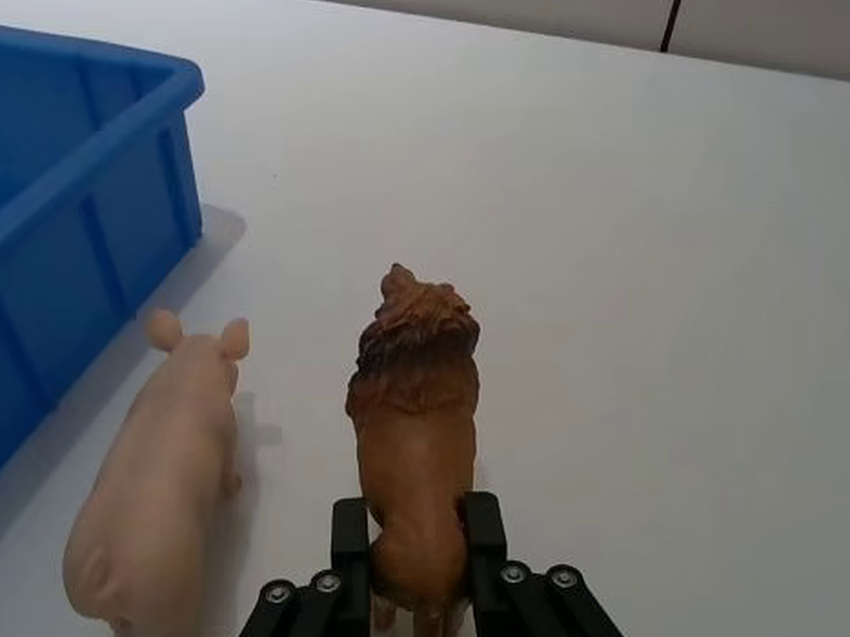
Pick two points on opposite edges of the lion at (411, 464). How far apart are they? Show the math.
Actual span ≈ 2.7 cm
Edges: (357, 462), (474, 468)
Span in pixels = √((474 - 357)² + (468 - 462)²) = 117 px
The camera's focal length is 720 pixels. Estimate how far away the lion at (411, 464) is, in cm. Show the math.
Distance = focal length · actual span / span in pixels = 720 · 2.7 / 117 = 16.6 cm
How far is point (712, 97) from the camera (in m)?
0.416
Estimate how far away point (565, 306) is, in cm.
28.9
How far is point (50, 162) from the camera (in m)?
0.316
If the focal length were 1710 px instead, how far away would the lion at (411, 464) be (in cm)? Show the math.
Distance = focal length · actual span / span in pixels = 1710 · 2.7 / 117 = 39.5 cm
